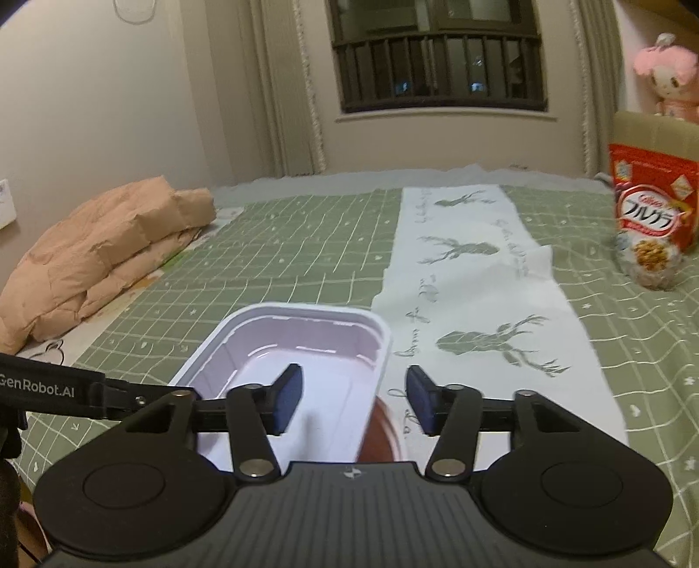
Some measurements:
> Please report the distance between the lens and point (241, 158). I need it in centimetres.
Approximately 192 cm.
> Please report the distance between the lens and point (624, 248). I need it in centimetres.
Approximately 47 cm.
> For the log: distance between point (241, 158) and the peach quilt at pixel (101, 249) (centimetres)?
Approximately 154 cm.
> Is the peach quilt at pixel (101, 249) located more distant from the camera compared to point (365, 95)?
No.
